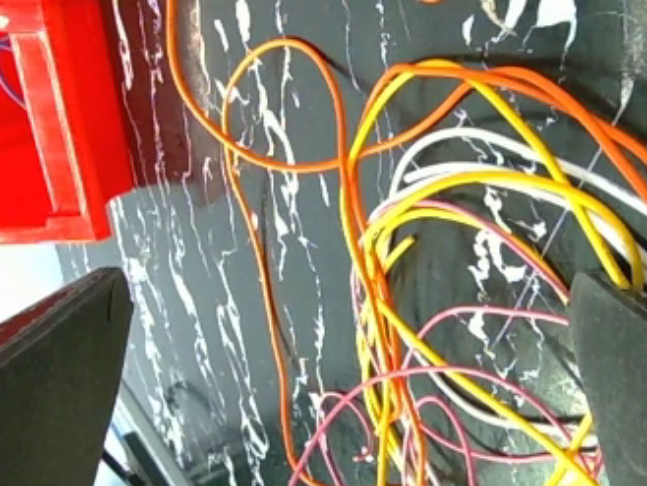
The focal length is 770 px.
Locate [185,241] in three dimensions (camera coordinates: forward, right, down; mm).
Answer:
(361, -63, -2)

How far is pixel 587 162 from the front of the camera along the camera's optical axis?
13.9cm

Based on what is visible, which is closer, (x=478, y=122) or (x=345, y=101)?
(x=478, y=122)

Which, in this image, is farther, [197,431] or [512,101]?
[197,431]

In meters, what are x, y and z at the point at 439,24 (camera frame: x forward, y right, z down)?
(0.161, 0.025, -0.047)

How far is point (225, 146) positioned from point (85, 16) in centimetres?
12.4

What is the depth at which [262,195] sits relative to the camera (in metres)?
0.270

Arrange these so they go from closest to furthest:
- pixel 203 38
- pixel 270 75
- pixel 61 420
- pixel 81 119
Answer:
pixel 61 420, pixel 270 75, pixel 203 38, pixel 81 119

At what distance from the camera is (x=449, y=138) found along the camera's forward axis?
171 mm

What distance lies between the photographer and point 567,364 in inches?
6.40

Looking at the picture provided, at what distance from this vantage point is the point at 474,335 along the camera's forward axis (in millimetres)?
189

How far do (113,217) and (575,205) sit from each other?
37.3cm

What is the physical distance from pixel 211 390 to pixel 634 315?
0.315 meters

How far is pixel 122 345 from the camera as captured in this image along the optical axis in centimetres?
14.7

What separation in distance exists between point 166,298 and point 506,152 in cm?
29.8

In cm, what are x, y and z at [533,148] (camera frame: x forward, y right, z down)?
(14.3, 4.0, -1.8)

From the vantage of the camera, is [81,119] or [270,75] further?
[81,119]

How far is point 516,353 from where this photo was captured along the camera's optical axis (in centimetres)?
17.7

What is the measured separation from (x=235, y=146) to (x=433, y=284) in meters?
0.106

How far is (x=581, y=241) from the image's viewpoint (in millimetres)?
147

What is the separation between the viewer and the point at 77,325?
4.91 inches

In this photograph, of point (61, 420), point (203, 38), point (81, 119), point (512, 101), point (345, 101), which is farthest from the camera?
point (81, 119)

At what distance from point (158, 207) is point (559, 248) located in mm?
263
